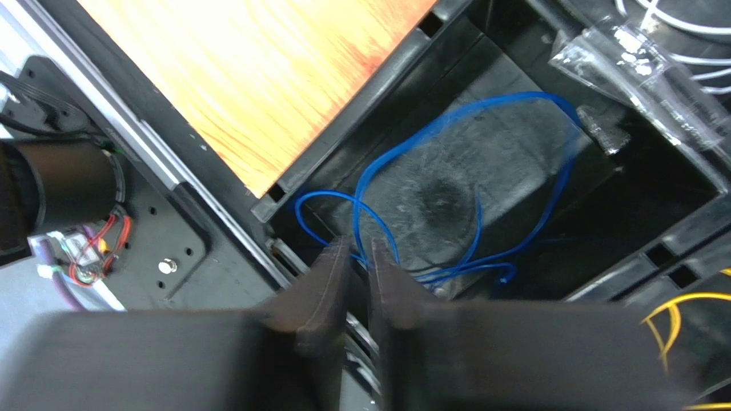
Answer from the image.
How far off is the spot at pixel (x=432, y=182) from whoever took this picture (centimeters)?
Answer: ~21.5cm
What's the z-distance of the spot at pixel (x=584, y=178) from the camera (centimeters)?
Answer: ~19.2cm
So how far away from us is the spot at pixel (x=688, y=322) in this picture (centimeters)?
Answer: ~19.1cm
How far would I have to move to get from the spot at pixel (x=440, y=19) to the spot at pixel (x=432, y=182) in a straight line (centimeters)?
Answer: ~10.3cm
what depth is the spot at pixel (x=168, y=88) at
Use centimeters.
Answer: ~25.6cm
distance from camera to the spot at pixel (x=440, y=19) (centimeters)?
Answer: ~12.8cm
the spot at pixel (x=317, y=321) vs the spot at pixel (x=374, y=181), which is further away
Answer: the spot at pixel (x=374, y=181)
